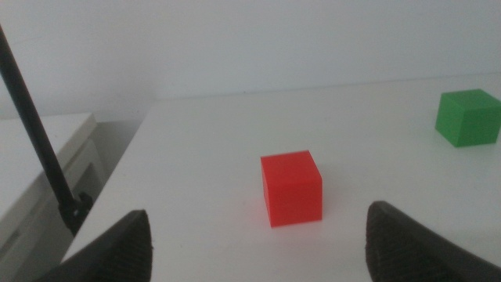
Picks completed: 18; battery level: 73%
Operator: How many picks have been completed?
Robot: 18 picks have been completed.
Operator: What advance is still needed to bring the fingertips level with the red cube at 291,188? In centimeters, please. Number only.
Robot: 18.5
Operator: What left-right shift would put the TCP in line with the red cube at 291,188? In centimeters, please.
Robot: right: 3.3
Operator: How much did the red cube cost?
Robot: The photo can't show that.
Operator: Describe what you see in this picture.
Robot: A red cube and a green cube rest on a white surface, with dark gripper fingers at the bottom edge and a dark pole on the left.
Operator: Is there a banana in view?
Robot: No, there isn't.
